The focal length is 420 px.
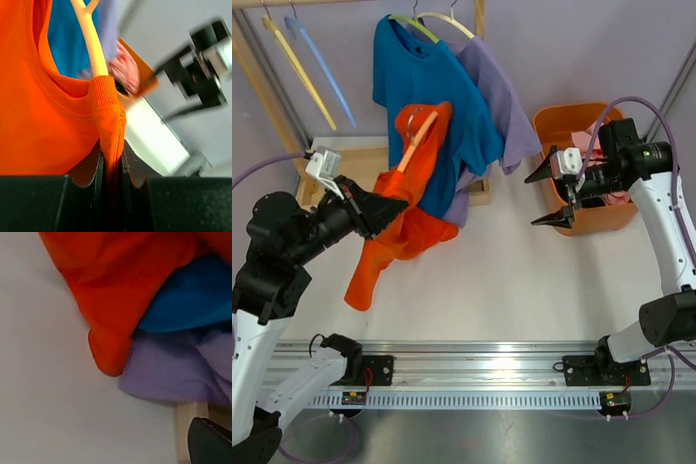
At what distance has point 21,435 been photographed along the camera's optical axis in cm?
44.6

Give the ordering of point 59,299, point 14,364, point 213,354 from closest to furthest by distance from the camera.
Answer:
point 213,354 → point 14,364 → point 59,299

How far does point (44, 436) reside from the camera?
45.5 centimetres

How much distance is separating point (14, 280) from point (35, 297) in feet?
0.112

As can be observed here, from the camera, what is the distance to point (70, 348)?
51.0 cm

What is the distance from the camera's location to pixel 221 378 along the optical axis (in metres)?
0.453

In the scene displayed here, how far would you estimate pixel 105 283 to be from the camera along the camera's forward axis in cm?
44.6

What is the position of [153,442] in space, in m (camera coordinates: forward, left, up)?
(0.503, -0.043, -0.113)

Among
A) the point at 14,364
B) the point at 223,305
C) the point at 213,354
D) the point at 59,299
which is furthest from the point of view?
the point at 59,299

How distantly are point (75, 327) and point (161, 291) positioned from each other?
12.5 centimetres

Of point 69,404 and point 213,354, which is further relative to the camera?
point 69,404

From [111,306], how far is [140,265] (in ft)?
0.180

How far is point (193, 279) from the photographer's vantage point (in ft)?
1.420

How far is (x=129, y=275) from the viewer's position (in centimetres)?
44.0

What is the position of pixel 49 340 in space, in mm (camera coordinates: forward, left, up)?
(504, 80, 10)

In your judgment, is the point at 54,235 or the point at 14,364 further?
the point at 14,364

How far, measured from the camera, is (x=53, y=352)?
0.498m

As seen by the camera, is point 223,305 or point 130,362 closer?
point 223,305

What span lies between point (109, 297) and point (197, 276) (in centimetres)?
9.3

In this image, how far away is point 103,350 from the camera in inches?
19.19

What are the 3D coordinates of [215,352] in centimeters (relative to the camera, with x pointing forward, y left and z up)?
(42.5, -9.6, -0.5)

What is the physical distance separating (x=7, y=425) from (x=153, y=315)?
19.8 centimetres

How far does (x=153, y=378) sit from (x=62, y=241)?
0.190 metres
